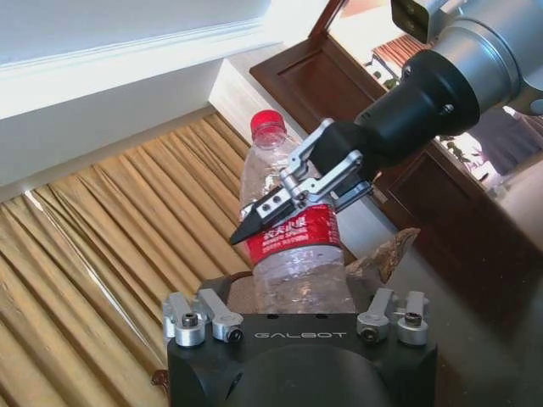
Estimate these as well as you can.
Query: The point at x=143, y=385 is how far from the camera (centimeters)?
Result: 187.6
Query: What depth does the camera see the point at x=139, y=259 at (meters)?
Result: 2.250
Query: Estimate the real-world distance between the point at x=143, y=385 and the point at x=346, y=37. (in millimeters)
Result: 2712
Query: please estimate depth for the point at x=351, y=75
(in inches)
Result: 97.1
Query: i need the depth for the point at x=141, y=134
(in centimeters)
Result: 255.6
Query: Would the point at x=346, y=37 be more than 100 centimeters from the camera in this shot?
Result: Yes
